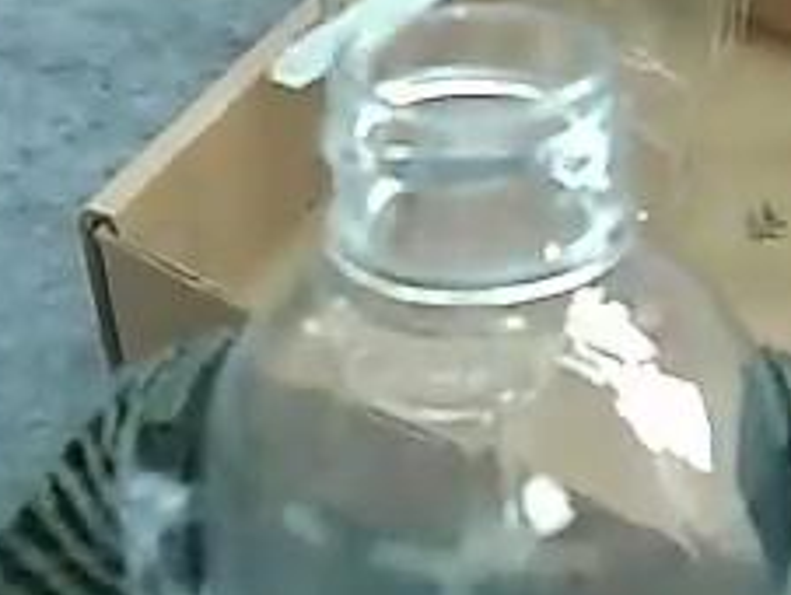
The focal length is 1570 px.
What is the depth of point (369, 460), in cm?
10.2
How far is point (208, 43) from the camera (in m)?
0.34
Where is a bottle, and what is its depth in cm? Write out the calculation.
Position in the image: (495, 498)
Endpoints: (204, 462), (785, 462)
Apparent span = 785 − 204 = 581 px
Real span ≈ 4.0 cm
Distance = focal length × real span / apparent span = 1570 × 4.0 / 581 = 10.8 cm
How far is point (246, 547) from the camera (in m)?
0.10
